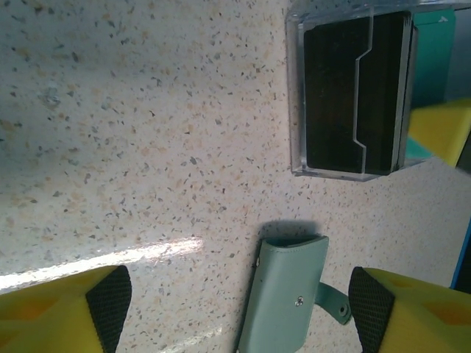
<question>how far to strafe and how far to raise or lower to aim at the card holder near (287, 286)
A. left by 36 mm, then up by 98 mm
B. right by 36 mm, then down by 98 mm
C. left by 36 mm, then down by 98 mm
D. right by 36 mm, then up by 98 mm</question>
<answer>B. right by 36 mm, then down by 98 mm</answer>
<question>What is the forward (approach-axis) distance from the jaw tips to the card holder near (287, 286)?
A. 200 mm
B. 131 mm
C. 86 mm</question>
<answer>C. 86 mm</answer>
